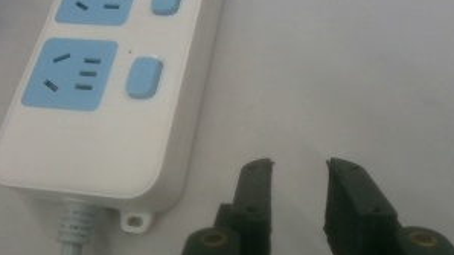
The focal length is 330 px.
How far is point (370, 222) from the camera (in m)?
0.073
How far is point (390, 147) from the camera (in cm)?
15.0
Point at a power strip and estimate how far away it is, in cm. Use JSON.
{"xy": [95, 141], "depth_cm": 12.7}
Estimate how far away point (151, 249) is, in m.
0.141
